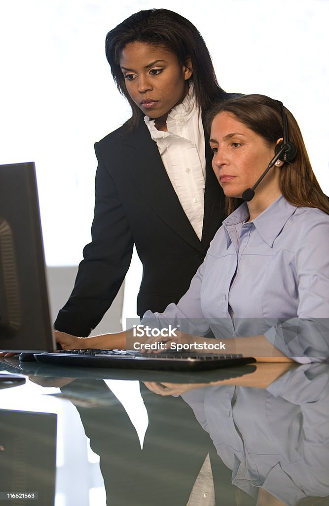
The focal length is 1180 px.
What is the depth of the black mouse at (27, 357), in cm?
271.3
